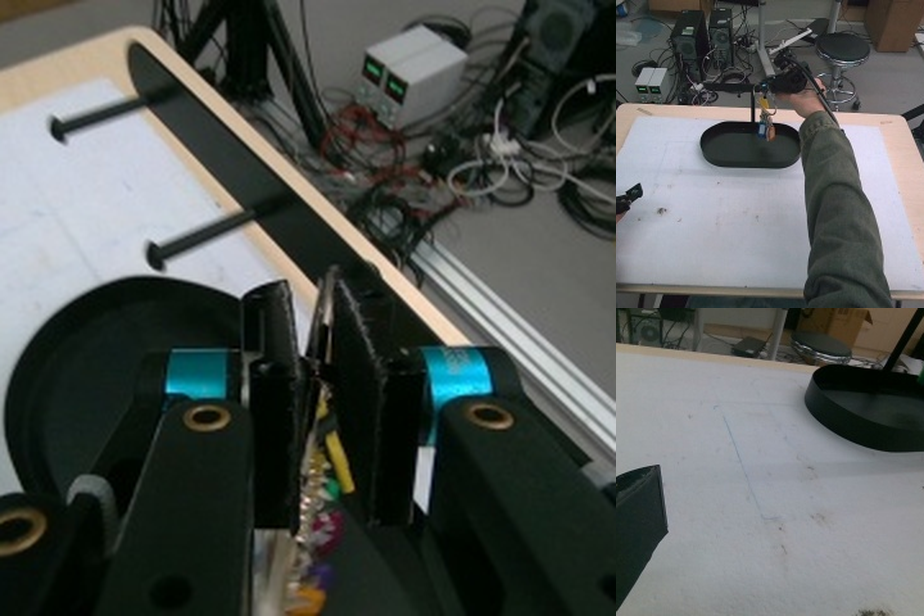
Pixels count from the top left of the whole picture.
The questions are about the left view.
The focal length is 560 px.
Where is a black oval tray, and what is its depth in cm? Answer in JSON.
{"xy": [47, 386], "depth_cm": 33.1}
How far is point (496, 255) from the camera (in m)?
1.24
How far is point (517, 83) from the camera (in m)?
1.38
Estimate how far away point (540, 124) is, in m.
1.40
